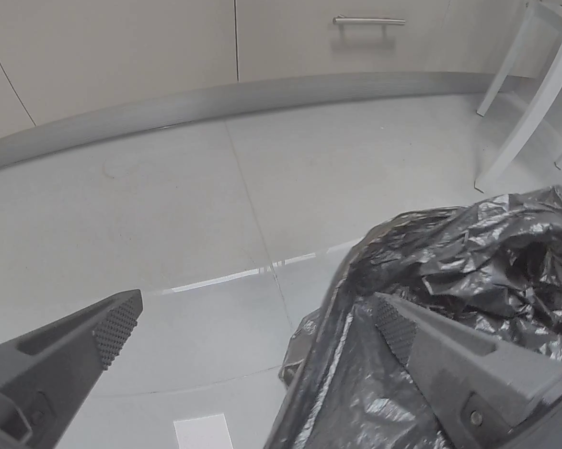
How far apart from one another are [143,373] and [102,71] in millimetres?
420

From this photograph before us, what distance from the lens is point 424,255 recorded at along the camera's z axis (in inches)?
3.43

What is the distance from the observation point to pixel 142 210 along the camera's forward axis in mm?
357

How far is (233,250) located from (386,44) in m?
0.476

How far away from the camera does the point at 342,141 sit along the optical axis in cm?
48.1

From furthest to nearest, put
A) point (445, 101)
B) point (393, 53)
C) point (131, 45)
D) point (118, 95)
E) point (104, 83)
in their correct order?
point (445, 101)
point (393, 53)
point (118, 95)
point (104, 83)
point (131, 45)

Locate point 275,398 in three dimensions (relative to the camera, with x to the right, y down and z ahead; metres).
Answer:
(-0.002, 0.200, 0.261)

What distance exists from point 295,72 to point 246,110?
0.489ft

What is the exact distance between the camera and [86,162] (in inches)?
15.37

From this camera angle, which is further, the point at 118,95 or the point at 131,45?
the point at 118,95

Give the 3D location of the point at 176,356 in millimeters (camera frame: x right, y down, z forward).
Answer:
(-119, 162, 269)

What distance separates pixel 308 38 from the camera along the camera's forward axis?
1.111 feet

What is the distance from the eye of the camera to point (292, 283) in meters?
0.332

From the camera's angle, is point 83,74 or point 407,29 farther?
point 407,29

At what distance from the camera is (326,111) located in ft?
1.732

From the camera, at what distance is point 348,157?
0.458 m

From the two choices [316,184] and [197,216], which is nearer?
[197,216]

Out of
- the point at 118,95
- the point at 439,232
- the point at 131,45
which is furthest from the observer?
the point at 118,95

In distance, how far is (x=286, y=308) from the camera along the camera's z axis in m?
0.315

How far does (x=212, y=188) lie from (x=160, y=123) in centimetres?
20.6

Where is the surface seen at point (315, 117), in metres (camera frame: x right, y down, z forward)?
(0.079, -0.234, 0.513)

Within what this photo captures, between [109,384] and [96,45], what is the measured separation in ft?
1.476

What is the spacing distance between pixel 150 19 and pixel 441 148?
62.6cm
